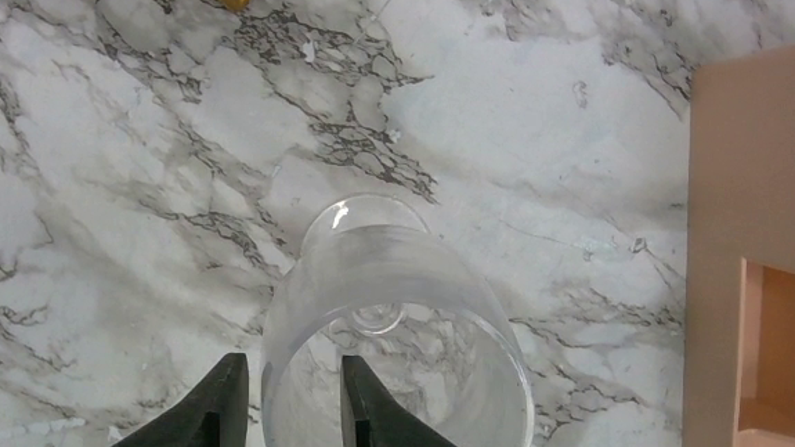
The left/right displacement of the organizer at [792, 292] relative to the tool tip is 21.7 cm to the right.
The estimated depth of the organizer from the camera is 26.5 cm.
